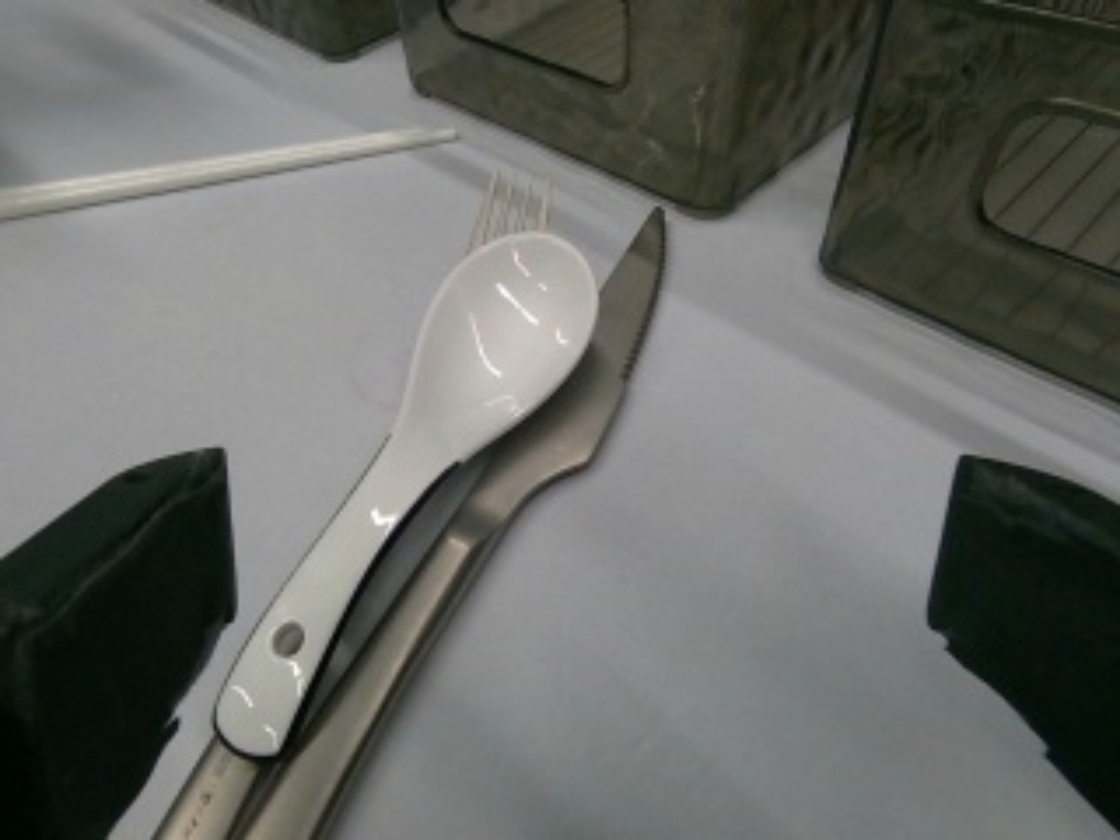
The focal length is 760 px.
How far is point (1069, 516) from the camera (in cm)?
7.1
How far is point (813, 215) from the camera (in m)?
0.23
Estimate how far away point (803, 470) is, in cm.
16.8
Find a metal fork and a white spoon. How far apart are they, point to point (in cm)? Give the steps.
Metal fork: at (229, 778), depth ~ 13.7 cm
White spoon: at (512, 316), depth ~ 18.7 cm
Difference in the image plane ~ 10.4 cm
Depth difference = 18.7 - 13.7 = 5.0 cm
Distance = sqrt(difference in the image plane**2 + depth difference**2) = sqrt(10.4**2 + 5.0**2) = 11.5 cm
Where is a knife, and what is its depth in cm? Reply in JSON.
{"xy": [278, 799], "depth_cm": 13.4}
